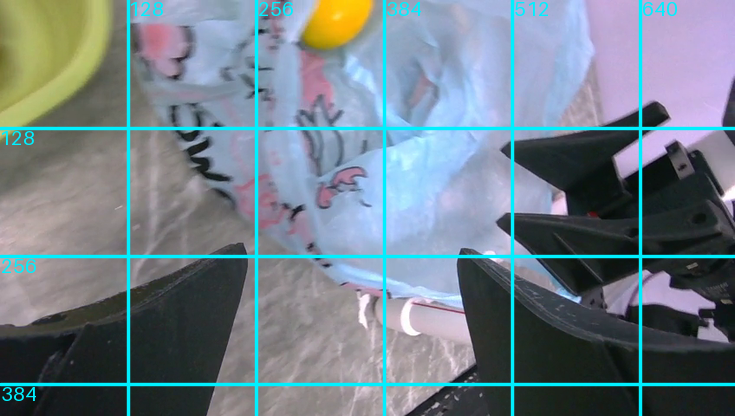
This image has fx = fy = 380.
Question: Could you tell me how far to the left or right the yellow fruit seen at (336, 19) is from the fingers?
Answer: 2.0 cm to the left

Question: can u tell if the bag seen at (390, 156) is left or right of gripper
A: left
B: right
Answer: B

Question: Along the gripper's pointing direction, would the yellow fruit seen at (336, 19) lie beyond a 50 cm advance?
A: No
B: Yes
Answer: A

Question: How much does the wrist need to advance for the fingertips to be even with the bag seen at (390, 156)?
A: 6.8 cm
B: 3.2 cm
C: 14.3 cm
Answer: C

